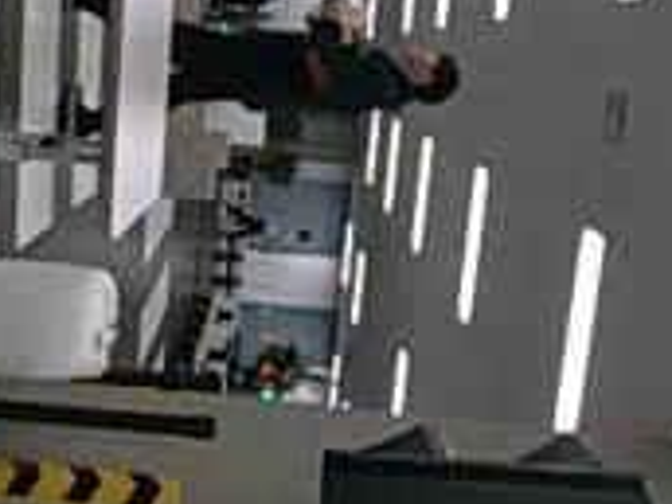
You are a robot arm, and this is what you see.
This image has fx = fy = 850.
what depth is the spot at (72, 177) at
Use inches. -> I'd say 162 in.
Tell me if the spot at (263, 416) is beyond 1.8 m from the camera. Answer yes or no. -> Yes.
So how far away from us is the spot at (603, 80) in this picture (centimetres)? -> It's about 464 cm away.
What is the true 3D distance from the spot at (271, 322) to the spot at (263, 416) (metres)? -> Best guess: 7.31 m.
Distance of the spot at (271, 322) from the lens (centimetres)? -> 1039 cm from the camera.
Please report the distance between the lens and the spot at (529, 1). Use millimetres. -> Somewhere near 6031 mm.
